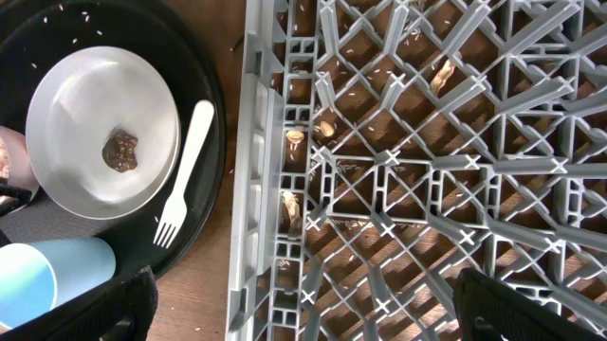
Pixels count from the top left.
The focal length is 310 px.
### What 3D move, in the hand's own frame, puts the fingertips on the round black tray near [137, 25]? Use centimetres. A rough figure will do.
It's 19 cm to the left, 8 cm up and 31 cm forward.

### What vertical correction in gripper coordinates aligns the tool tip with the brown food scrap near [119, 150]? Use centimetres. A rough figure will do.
The up/down offset of the brown food scrap near [119, 150] from the tool axis, in the gripper's frame, is 5 cm down.

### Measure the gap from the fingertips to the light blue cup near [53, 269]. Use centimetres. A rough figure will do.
I estimate 28 cm.

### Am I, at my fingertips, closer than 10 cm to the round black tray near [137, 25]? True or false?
False

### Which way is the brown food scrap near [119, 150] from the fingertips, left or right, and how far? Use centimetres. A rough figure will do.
20 cm to the left, approximately.

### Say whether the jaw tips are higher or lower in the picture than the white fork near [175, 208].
In the picture, the jaw tips appear lower than the white fork near [175, 208].

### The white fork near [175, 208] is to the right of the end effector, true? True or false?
False

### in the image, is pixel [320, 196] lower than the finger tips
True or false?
False.

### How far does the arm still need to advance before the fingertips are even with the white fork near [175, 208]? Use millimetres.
209 mm ahead.

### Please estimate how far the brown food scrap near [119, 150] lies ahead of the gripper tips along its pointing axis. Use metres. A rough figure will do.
Around 0.24 m to go.

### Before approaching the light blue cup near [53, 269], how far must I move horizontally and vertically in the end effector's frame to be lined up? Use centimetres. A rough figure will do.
To center the light blue cup near [53, 269] on the tool axis, the gripper moves 22 cm to the left and 12 cm down.

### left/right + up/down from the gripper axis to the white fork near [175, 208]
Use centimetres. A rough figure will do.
The sideways and vertical offset from the gripper's axis to the white fork near [175, 208] is 14 cm to the left and 10 cm down.

